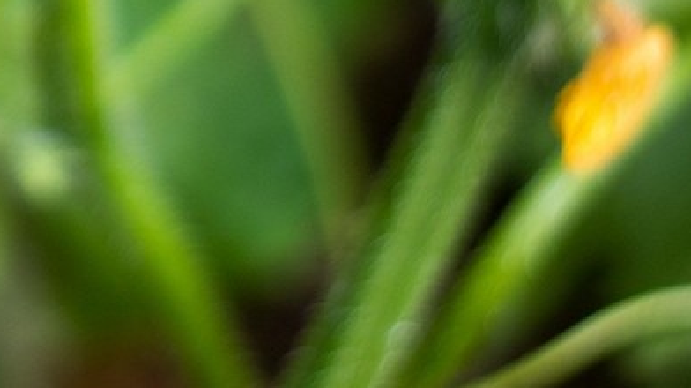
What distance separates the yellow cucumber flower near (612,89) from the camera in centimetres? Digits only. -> 34.1
